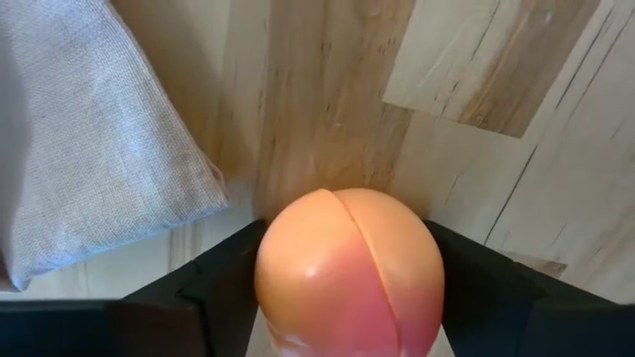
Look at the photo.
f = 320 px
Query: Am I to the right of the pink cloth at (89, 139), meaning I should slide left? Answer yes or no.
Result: Yes
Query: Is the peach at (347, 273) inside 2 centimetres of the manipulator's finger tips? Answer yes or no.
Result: No
